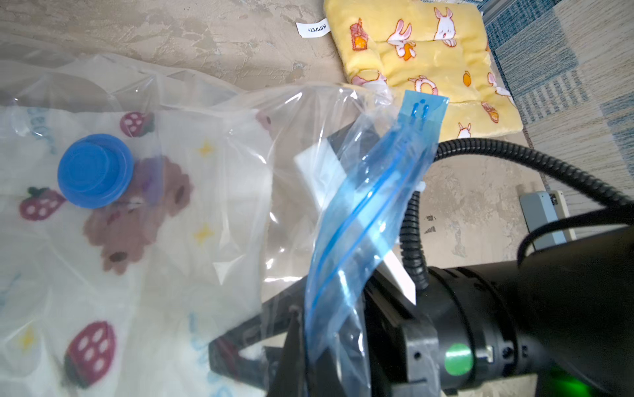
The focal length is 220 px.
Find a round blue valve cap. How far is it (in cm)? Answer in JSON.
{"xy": [95, 168], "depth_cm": 17.4}
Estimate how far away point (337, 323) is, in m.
0.079
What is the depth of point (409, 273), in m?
0.109
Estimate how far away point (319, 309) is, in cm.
7.9
